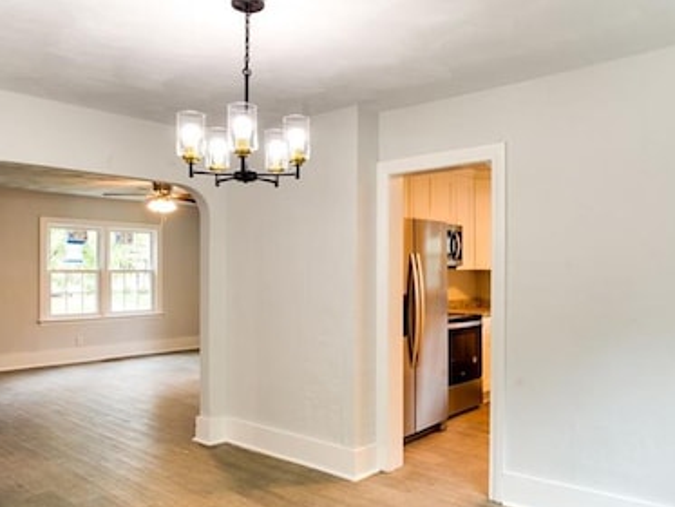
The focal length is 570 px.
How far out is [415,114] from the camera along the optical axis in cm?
390

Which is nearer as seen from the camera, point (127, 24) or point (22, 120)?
point (127, 24)

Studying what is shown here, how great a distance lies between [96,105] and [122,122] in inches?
10.4

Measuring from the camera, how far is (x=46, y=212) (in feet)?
28.7

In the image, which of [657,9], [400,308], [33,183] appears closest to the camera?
[657,9]

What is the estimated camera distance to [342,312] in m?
4.00

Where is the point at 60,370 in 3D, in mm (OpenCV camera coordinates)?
(-3886, 1661, 8328)

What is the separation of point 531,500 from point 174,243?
8111 mm

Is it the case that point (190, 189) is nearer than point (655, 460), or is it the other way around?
point (655, 460)

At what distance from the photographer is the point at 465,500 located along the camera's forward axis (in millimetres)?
3425

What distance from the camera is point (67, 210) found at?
896 centimetres

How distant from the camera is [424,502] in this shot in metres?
3.42

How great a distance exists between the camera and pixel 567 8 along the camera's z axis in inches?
94.9

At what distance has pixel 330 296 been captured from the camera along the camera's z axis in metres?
4.08

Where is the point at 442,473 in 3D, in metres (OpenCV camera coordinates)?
(0.74, 1.54, 3.92)

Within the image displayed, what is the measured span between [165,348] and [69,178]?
3.73 meters

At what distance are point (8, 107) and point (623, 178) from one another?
12.2 feet

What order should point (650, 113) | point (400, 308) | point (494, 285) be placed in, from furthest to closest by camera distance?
1. point (400, 308)
2. point (494, 285)
3. point (650, 113)

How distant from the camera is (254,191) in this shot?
464cm

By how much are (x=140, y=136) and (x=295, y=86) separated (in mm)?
1518

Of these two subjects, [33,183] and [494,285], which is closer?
[494,285]

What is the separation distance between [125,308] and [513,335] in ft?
25.3

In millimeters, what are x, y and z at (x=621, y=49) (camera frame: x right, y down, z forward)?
(1450, -1034, 2841)
